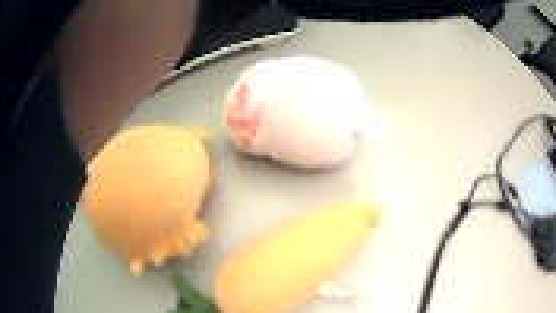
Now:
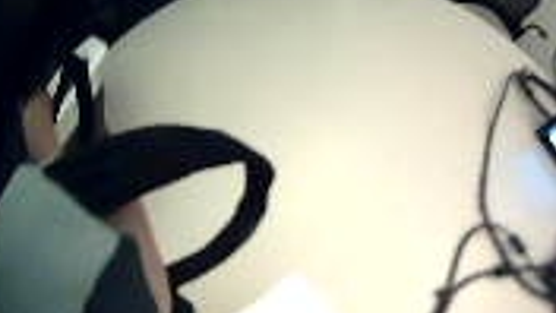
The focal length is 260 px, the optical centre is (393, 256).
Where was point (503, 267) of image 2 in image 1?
[504, 202]
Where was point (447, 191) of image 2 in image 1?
[477, 150]
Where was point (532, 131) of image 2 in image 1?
[545, 151]
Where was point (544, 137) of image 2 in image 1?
[553, 156]
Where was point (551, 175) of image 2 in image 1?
[553, 182]
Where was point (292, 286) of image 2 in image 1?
[379, 148]
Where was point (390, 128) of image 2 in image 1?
[453, 109]
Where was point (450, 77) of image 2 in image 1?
[497, 101]
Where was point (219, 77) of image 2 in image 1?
[360, 44]
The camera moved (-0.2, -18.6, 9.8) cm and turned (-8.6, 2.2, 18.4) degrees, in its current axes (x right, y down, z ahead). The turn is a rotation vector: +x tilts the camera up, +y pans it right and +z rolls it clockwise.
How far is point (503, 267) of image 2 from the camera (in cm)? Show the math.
Same point in image 1: (504, 202)
Lens distortion: too large to triangulate
Estimated depth ≈ 24.0 cm
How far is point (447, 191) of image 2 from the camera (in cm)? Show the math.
Same point in image 1: (477, 150)
Lens distortion: too large to triangulate
Estimated depth ≈ 24.4 cm
